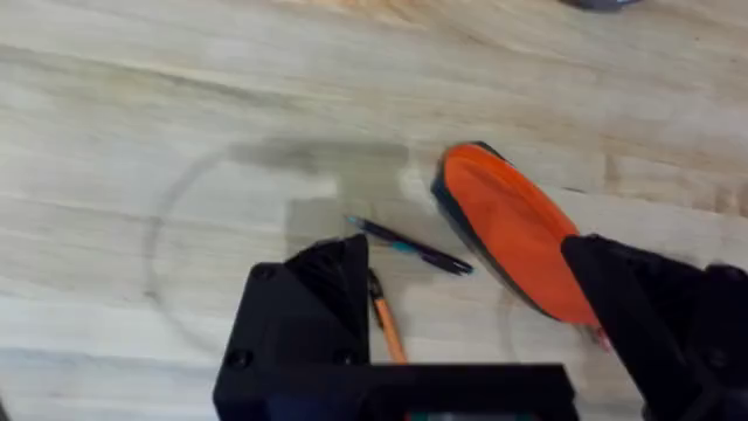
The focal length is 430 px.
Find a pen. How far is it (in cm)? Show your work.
Location: (433, 256)
Edges: (348, 220), (469, 272)
Apparent size = √((469 - 348)² + (272 - 220)²) = 132 px
True size ≈ 13.9 cm
Distance from the camera = focal length × true size / apparent size = 430 × 13.9 / 132 = 45.3 cm
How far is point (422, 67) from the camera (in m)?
0.44
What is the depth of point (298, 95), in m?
0.42
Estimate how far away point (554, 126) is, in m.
0.46
